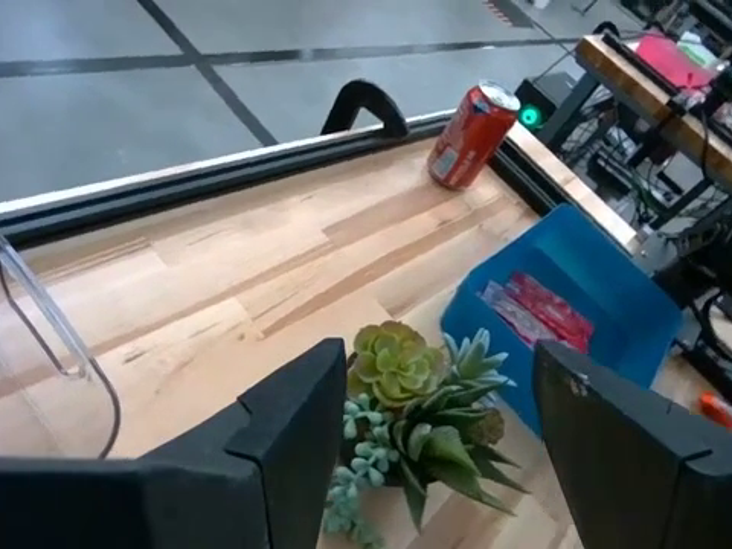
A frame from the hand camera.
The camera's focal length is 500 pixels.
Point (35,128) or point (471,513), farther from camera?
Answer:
point (35,128)
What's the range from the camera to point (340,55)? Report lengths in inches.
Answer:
102.9
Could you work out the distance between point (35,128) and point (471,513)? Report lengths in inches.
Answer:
66.9
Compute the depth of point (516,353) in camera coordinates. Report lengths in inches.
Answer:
16.1
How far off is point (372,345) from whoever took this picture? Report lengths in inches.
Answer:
12.8
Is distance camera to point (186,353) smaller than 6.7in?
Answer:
No.
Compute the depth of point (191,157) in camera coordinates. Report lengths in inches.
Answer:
67.8
